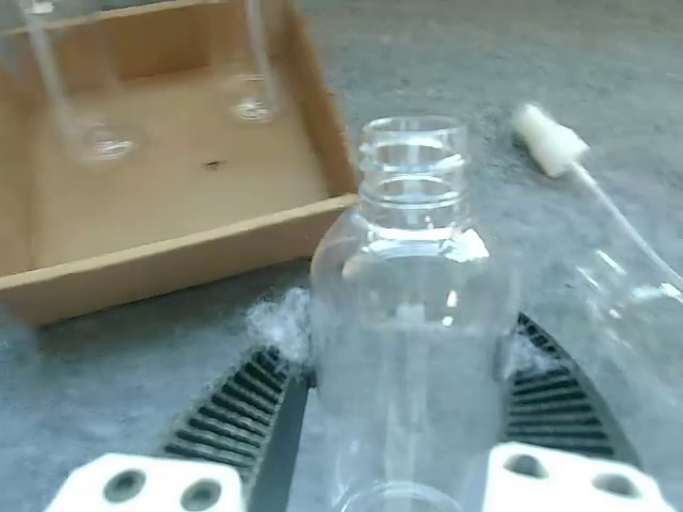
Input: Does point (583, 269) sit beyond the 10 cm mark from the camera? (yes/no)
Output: yes
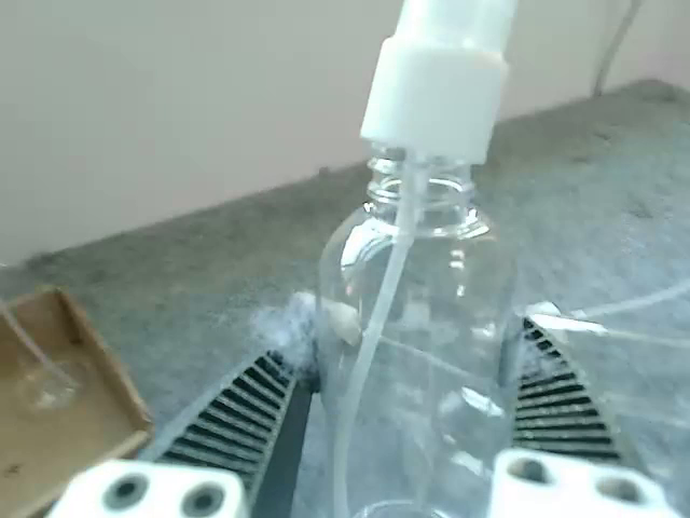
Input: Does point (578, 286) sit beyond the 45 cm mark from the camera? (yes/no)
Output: no
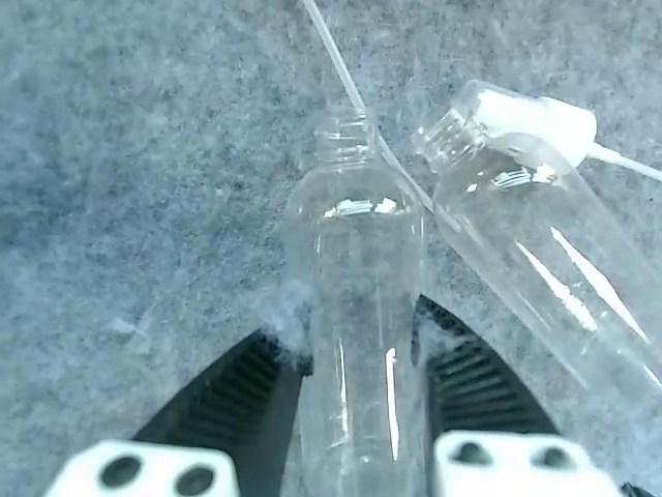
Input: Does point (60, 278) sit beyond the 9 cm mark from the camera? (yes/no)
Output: yes
